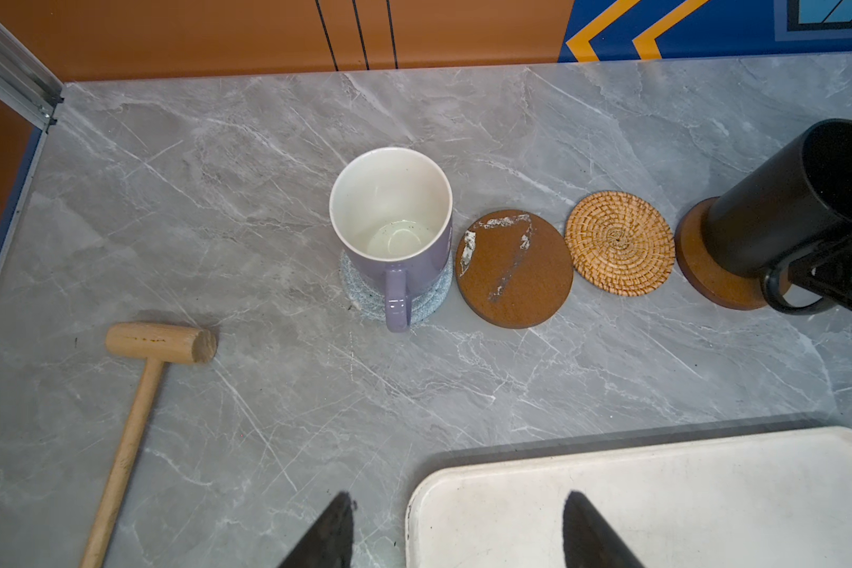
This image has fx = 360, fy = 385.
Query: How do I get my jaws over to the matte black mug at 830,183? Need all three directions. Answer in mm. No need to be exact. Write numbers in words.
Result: Right three hundred millimetres, up forty-four millimetres, forward two hundred thirty-nine millimetres
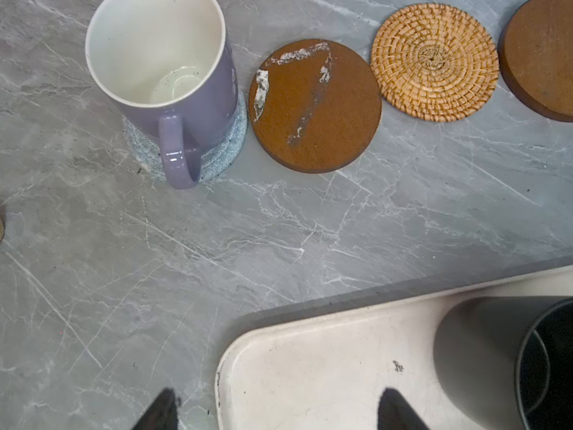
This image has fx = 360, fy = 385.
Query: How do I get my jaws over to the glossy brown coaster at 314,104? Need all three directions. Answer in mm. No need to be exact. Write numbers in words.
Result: Right twenty-seven millimetres, up twenty-seven millimetres, forward two hundred thirty-two millimetres
